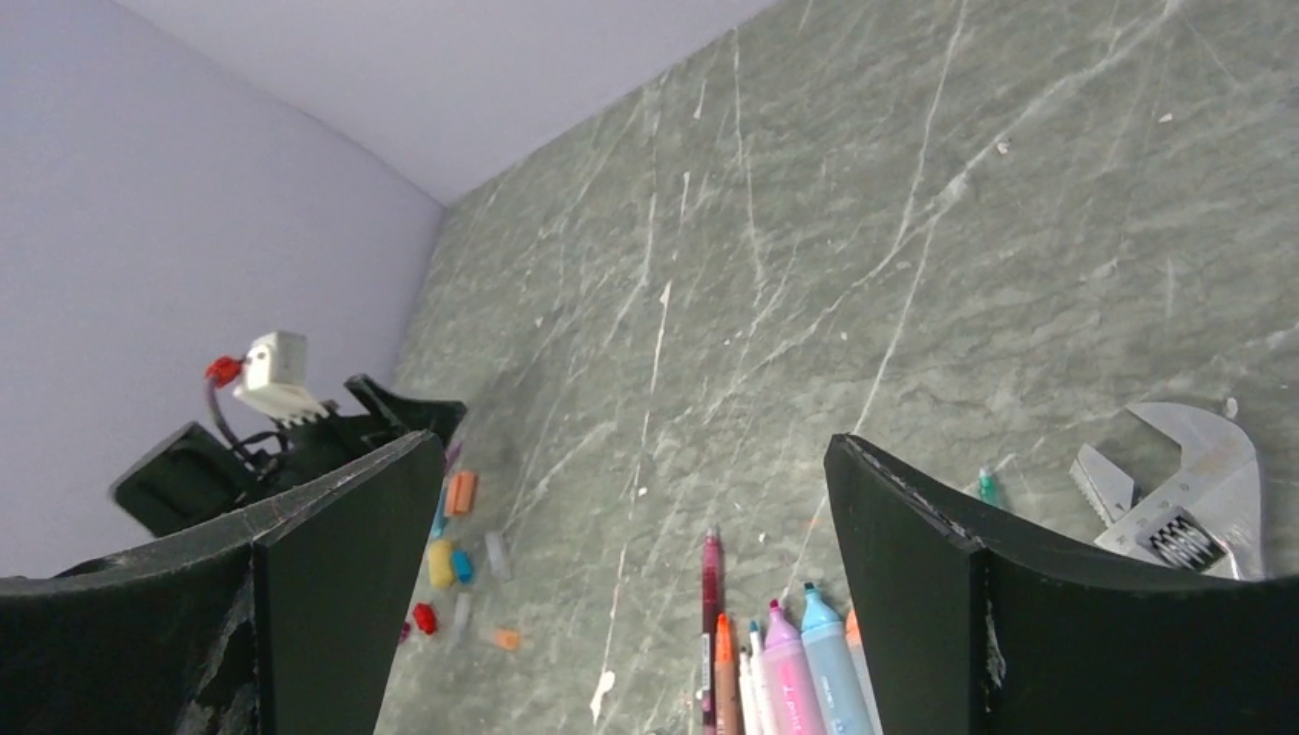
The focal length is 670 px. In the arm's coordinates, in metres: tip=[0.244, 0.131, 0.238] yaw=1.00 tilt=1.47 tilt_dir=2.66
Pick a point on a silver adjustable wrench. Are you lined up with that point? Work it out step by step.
Silver adjustable wrench: at (1187, 527)
Where the gripper would land if lowered vertically: (1008, 611)
Offset right in the image: about 0.075 m
Offset up in the image: about 0.018 m
Image right, in the arm's axes = (cos(yaw), sin(yaw)) = (cos(1.00), sin(1.00)) = (0.540, 0.841)
Image up, in the arm's axes = (-sin(yaw), cos(yaw)) = (-0.841, 0.540)
Move = offset right * image right + offset up * image up = 0.075 * (0.540, 0.841) + 0.018 * (-0.841, 0.540) = (0.025, 0.073) m
Goal = tip + move = (0.244, 0.131) + (0.025, 0.073) = (0.269, 0.204) m
Length of the move = sqrt(0.025^2 + 0.073^2) = 0.077 m
Lined up (within 0.02 m)? 0.077 >= 0.02, so no
